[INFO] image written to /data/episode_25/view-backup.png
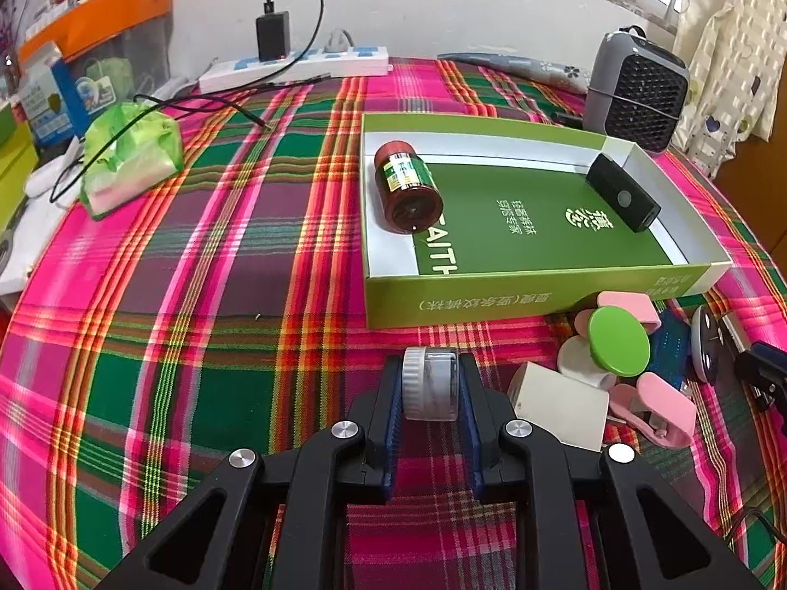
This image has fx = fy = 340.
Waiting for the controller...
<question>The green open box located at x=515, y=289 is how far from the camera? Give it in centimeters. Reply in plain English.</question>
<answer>The green open box located at x=515, y=289 has a depth from the camera of 13.5 cm.</answer>
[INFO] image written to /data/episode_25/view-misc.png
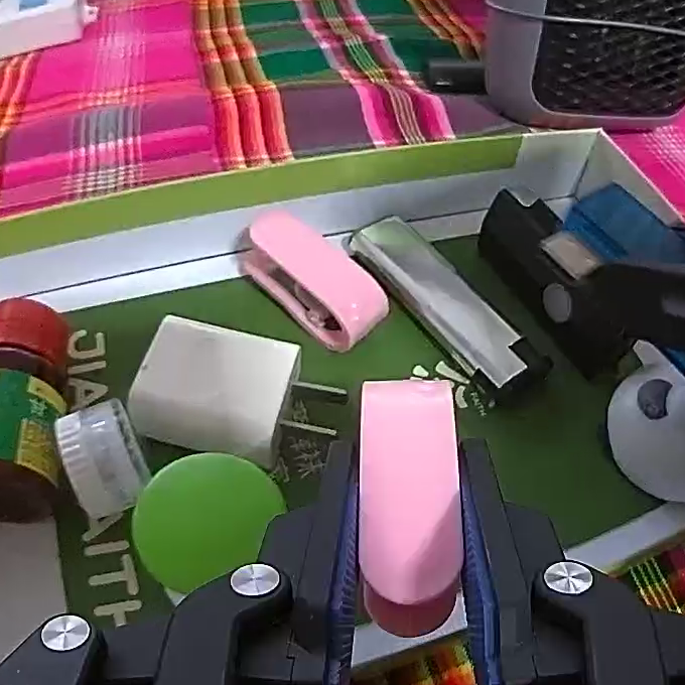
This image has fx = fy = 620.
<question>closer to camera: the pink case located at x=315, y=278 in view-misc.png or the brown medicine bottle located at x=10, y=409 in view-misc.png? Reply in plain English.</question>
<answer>Looking at the pink case located at x=315, y=278 in view-misc.png and the brown medicine bottle located at x=10, y=409 in view-misc.png, the camera sits closer to the brown medicine bottle.</answer>
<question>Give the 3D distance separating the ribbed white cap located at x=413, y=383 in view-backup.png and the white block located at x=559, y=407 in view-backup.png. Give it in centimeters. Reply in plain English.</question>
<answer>The distance of the ribbed white cap located at x=413, y=383 in view-backup.png from the white block located at x=559, y=407 in view-backup.png is about 5.6 cm.</answer>
